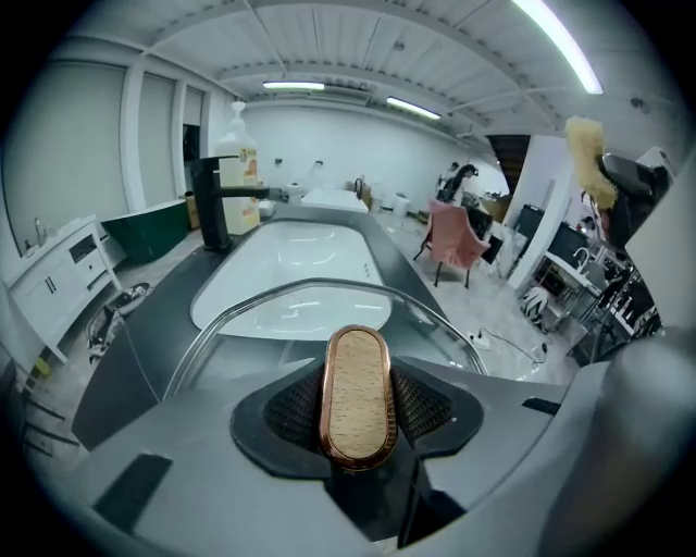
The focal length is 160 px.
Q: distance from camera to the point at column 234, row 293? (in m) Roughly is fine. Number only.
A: 0.23
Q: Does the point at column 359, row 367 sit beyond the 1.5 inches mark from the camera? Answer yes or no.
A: yes
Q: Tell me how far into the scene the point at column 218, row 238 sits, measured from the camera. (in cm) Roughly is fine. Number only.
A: 28
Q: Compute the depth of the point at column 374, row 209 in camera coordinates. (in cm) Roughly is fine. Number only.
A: 458
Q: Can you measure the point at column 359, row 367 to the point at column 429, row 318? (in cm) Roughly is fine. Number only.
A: 15
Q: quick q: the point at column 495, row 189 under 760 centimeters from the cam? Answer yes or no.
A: yes
